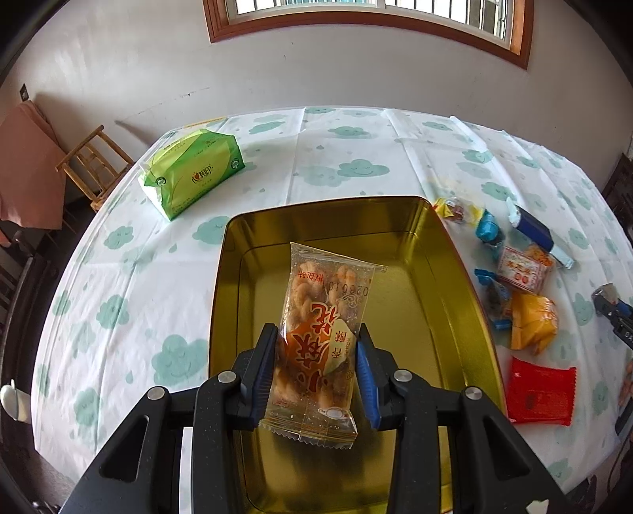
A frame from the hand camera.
Please determine whether the spot at pixel <488, 320> is closer to the camera than the twist-snack packet at <323, 332>. Reply YES or NO. NO.
I'd like the distance from the camera to the spot at pixel <455, 226>. Use centimetres. About 23.8 cm.
How far is the bare gold tin at <454, 276> from me, looking through this camera (centimetres)? About 16.3 cm.
Estimate the camera's range to the spot at pixel <141, 131>. Use centimetres. About 100.3 cm.
